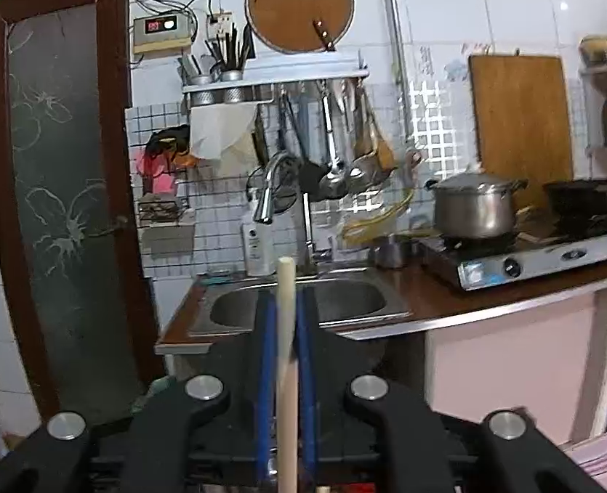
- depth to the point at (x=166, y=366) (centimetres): 157
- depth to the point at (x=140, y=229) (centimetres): 146
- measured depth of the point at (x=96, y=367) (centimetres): 159
